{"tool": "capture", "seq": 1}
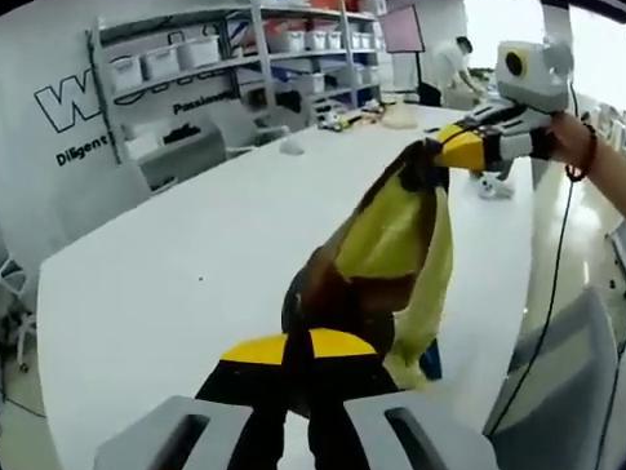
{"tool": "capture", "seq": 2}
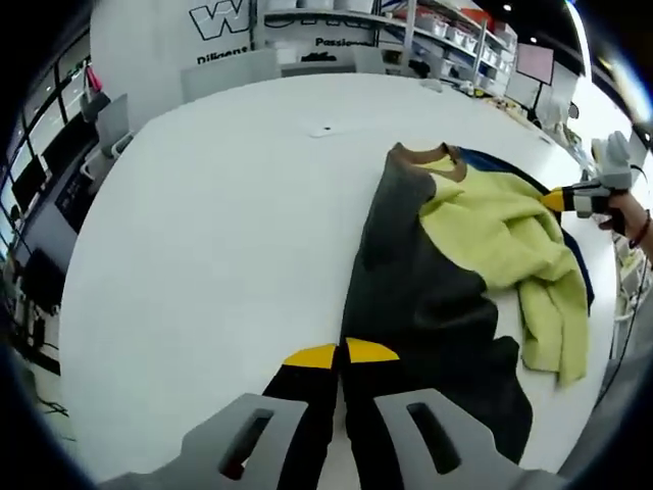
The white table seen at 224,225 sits 0.2 metres from the camera.
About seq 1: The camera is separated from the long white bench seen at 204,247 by 0.6 metres.
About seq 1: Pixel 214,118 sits 1.9 metres from the camera.
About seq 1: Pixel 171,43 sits 2.0 metres from the camera.
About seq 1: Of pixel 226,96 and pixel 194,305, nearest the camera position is pixel 194,305.
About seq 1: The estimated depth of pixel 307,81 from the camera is 2.9 metres.
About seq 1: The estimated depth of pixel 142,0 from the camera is 1.6 metres.
